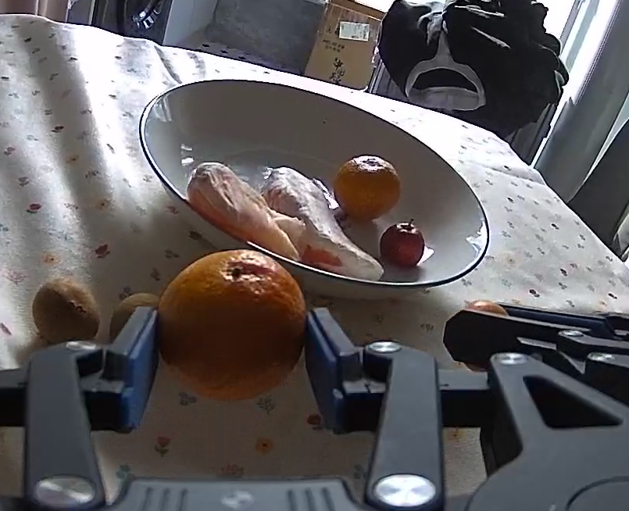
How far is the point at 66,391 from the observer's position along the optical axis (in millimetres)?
83

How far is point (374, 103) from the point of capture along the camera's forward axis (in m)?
0.556

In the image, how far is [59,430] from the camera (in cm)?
7.2

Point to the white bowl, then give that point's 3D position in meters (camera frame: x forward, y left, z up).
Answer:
(242, 116), at (0.376, 0.047, 0.092)

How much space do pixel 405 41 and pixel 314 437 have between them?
1.166 m

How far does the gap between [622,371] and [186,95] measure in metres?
0.291

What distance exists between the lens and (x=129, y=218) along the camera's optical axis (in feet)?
0.927

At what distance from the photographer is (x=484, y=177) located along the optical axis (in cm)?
48.6

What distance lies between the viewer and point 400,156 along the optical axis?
1.300ft

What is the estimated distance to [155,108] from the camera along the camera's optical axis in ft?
1.022

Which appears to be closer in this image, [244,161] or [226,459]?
[226,459]

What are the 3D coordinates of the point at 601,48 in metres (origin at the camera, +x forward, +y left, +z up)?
(1.191, -0.694, 0.457)

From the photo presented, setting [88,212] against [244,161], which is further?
[244,161]

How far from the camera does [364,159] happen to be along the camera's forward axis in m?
0.344

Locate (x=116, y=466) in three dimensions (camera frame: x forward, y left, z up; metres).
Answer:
(0.184, 0.066, -0.075)

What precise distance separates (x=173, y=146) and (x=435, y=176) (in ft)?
0.571

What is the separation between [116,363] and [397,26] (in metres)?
1.261

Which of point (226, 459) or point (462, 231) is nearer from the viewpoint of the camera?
point (226, 459)
